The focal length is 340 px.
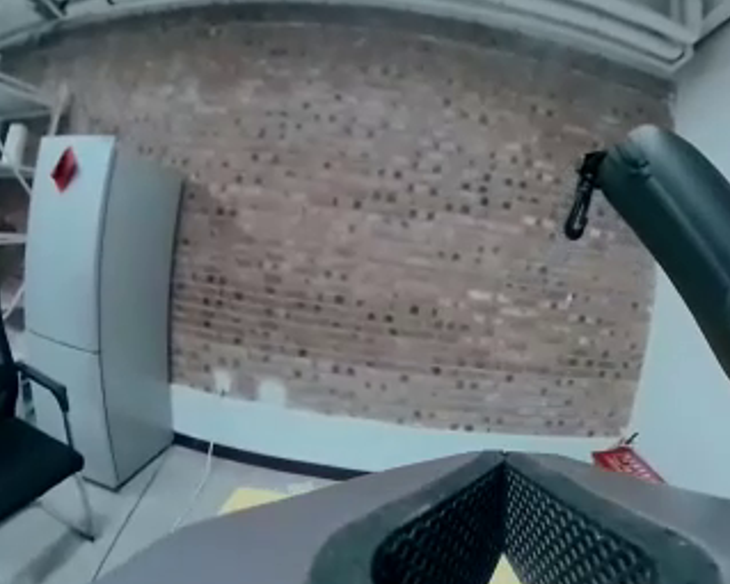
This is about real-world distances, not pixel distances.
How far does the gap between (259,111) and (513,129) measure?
1304 millimetres

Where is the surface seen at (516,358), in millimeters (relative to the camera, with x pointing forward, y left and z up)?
(1615, -740, -347)

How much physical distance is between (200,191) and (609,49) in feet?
7.42

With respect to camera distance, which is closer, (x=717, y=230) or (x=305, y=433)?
(x=717, y=230)

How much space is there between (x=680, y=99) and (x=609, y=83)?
45.5 centimetres

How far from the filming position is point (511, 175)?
154.0cm

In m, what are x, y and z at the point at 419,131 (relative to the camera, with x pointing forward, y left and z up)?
(1.612, -0.231, 0.786)

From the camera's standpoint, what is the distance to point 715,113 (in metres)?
0.96

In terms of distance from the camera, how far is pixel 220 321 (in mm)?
1891

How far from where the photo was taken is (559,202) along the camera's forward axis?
1.50 m

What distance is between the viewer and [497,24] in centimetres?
146.4

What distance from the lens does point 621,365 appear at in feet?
4.91

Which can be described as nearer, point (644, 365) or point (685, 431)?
point (685, 431)

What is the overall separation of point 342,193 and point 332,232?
0.631ft

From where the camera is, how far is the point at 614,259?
1.46m

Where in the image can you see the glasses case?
[699,237]

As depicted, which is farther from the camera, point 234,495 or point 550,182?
point 550,182

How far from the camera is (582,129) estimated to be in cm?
143.6
